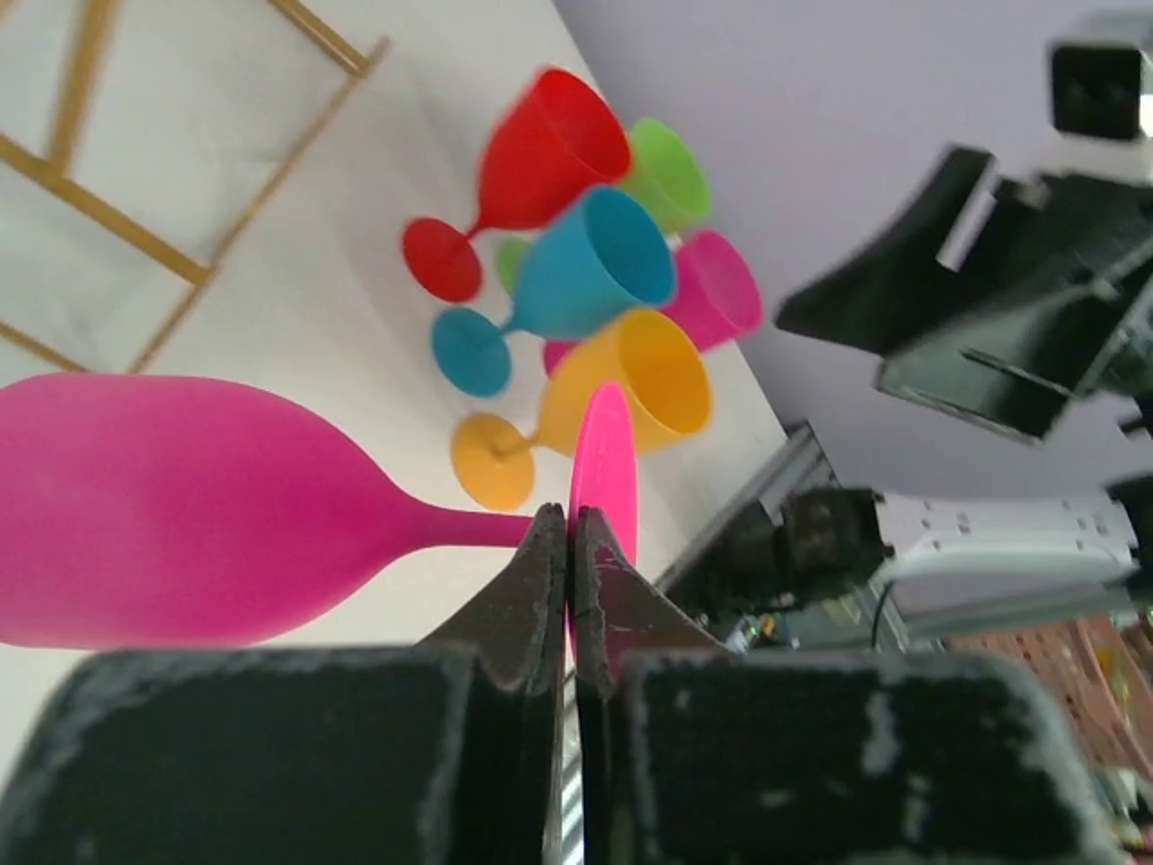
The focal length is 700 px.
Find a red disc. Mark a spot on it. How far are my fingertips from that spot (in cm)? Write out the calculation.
Where the fingertips would meet: pixel (571, 521), depth: about 14.9 cm
Red disc: pixel (442, 260), depth: about 54.3 cm
Forward = object depth - fingertip depth = 54.3 - 14.9 = 39.4 cm
Right of the fingertips: about -10.6 cm
Down from the fingertips: about -15.3 cm
Distance = sqrt(forward^2 + right^2 + down^2) = sqrt(39.4^2 + (-10.6)^2 + (-15.3)^2) = 43.6 cm
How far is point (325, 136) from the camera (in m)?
0.508
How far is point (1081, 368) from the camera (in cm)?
26.0
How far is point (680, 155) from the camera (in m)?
0.542
